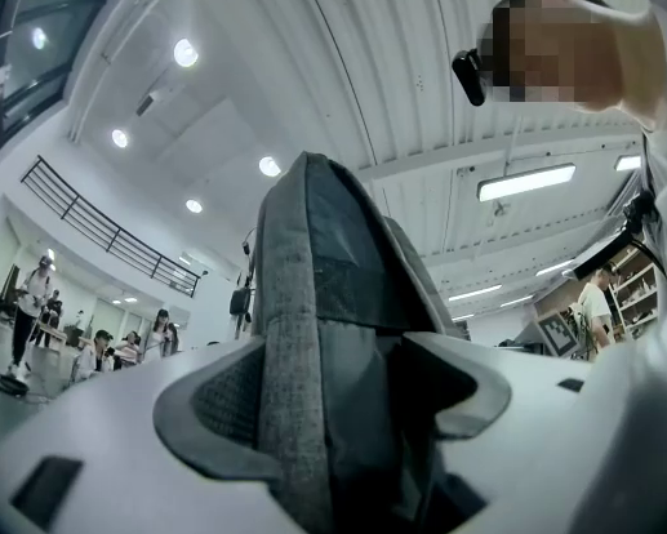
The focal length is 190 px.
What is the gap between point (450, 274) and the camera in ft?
10.749

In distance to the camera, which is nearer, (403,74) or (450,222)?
(403,74)

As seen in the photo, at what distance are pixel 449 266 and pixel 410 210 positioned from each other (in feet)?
5.194

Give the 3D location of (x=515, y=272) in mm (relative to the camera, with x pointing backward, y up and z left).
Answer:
(-3332, -230, -3958)

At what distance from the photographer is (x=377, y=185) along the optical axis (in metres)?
1.496

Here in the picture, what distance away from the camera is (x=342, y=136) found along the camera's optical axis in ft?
4.258

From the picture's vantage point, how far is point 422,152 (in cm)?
137.3

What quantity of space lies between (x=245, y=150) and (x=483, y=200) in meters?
2.250

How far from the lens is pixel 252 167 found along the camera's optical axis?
177.4 centimetres

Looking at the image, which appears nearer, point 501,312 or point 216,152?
point 216,152

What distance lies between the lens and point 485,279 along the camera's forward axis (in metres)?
3.547

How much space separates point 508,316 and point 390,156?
5.260m

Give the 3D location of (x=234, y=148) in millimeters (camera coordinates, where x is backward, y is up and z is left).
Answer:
(-1579, 1131, 983)

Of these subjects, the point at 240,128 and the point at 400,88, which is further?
the point at 240,128

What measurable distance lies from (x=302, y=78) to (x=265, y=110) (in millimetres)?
339

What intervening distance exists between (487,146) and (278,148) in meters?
1.660

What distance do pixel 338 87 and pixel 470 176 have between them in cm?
146.6

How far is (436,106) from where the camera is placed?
1029 mm

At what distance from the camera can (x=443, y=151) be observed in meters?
1.299

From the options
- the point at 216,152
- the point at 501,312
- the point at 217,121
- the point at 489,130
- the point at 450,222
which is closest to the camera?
the point at 489,130

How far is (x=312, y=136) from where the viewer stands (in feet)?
4.238

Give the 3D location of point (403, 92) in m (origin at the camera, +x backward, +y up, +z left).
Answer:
(-0.974, 1.181, -0.475)

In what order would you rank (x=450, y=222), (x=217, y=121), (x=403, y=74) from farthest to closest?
(x=450, y=222) > (x=217, y=121) > (x=403, y=74)
